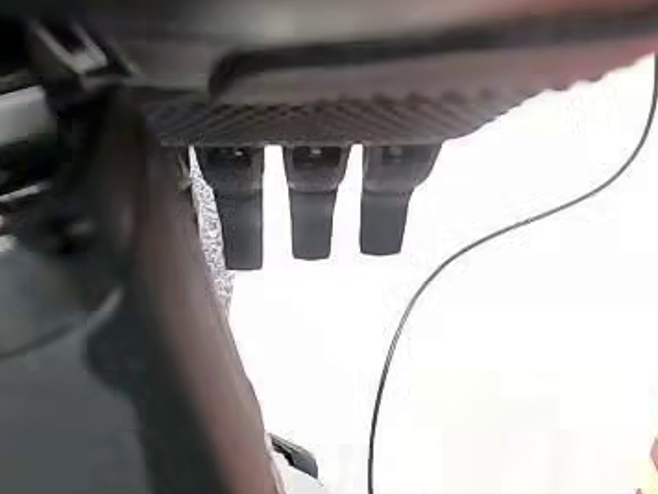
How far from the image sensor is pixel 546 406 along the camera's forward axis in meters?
0.880

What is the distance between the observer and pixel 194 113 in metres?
0.071

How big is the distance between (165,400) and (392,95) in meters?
0.041

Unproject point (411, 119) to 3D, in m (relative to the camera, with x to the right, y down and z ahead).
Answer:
(0.011, -0.017, 0.078)

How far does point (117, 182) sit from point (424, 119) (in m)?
0.042

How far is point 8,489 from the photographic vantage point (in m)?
0.058

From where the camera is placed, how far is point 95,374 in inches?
2.06

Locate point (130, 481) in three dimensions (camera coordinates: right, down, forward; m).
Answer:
(-0.023, 0.027, 0.060)

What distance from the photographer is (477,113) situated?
76 millimetres

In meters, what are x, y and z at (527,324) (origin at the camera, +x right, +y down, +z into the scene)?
(0.307, 0.123, 0.902)

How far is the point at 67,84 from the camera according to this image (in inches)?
2.09

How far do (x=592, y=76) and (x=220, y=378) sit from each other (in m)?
0.053

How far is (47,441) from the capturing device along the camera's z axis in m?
0.055

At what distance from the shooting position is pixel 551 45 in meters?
0.055

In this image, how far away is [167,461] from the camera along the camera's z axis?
6.1 cm

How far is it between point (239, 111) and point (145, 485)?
0.047m

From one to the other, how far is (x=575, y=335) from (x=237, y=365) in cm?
93.1
